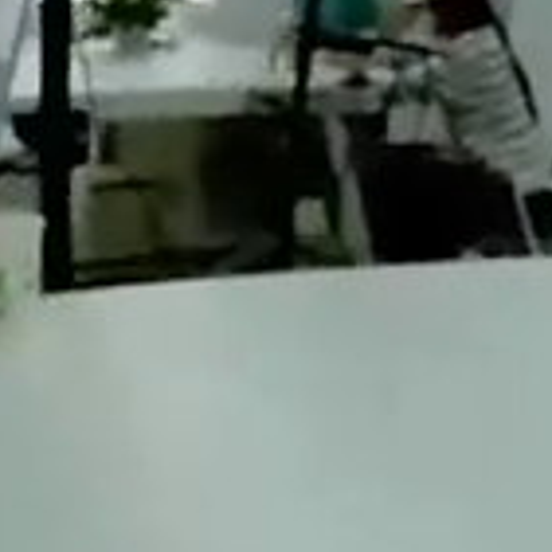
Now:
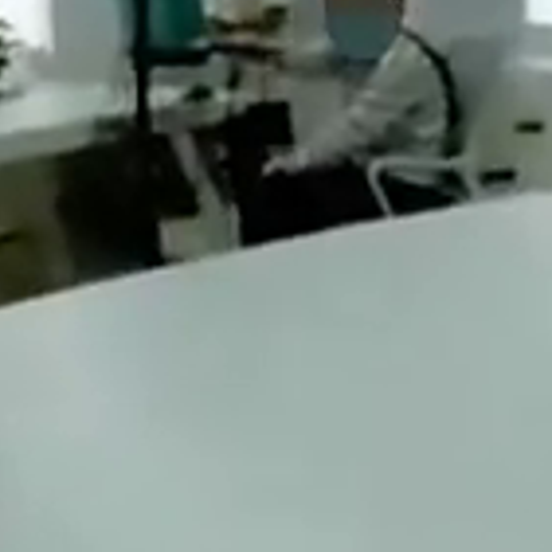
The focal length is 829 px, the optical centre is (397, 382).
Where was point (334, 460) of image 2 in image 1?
[473, 517]
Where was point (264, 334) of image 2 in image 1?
[412, 366]
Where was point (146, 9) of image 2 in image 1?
out of view
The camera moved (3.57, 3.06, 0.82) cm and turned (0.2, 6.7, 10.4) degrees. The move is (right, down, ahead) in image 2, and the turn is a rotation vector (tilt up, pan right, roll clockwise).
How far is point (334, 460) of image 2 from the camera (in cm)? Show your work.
Same point in image 1: (473, 517)
Lens distortion: small
With the camera's turn undone = (473, 517) rotated by (-0.2, -6.7, -10.4) degrees = (400, 512)
Shift in x = 400 − 334 = 66 px
Pixels from centre = 400 − 397 = 3 px
Depth = (focal length × move right − pixels from centre × move ahead) / shift = (829 × 3.57 − 3 × 0.82) / 66 = (2959.53 − 2.46) / 66 = 2957.07 / 66 = 44.8 cm
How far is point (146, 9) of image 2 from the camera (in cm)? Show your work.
Same point in image 1: out of view, so can't triangulate
Depth by eye ≈ 163.4 cm
